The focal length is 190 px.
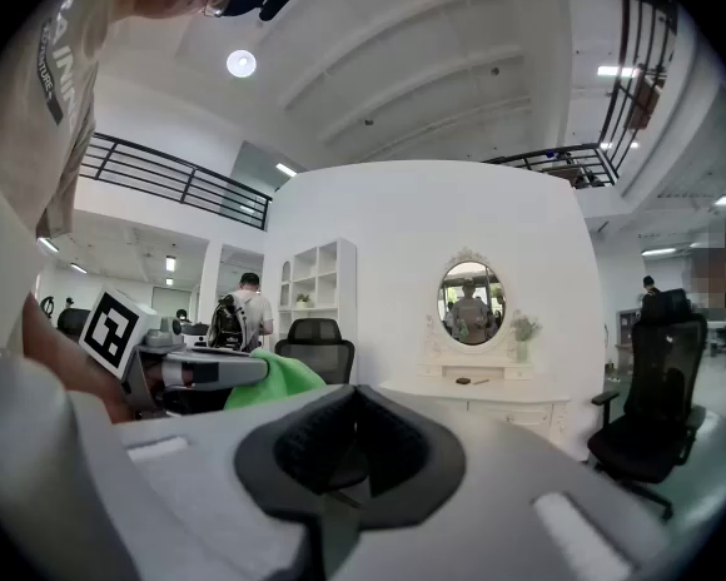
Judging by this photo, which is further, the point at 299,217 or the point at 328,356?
the point at 299,217

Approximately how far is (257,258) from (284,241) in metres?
0.909

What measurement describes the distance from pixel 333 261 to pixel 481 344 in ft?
4.737

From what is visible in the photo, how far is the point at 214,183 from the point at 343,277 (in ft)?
10.304

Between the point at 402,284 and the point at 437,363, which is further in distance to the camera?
the point at 402,284

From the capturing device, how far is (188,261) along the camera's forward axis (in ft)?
9.336

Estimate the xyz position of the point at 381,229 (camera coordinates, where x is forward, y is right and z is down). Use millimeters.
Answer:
(1705, 171, -569)

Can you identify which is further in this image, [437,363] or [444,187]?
[444,187]

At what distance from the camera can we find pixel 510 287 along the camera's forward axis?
104.7cm

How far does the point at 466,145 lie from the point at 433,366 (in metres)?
5.671

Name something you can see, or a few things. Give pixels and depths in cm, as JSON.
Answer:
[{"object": "white wall", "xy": [393, 224], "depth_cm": 162.8}]

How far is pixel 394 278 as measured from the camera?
5.121 feet

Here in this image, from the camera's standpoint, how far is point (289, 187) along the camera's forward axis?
9.634 ft

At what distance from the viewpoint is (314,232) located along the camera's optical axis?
2294mm

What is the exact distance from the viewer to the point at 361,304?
175.0 cm

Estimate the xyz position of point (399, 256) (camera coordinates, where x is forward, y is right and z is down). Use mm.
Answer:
(1556, 312, -291)

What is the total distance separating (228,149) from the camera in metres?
2.750

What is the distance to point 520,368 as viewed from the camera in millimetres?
859
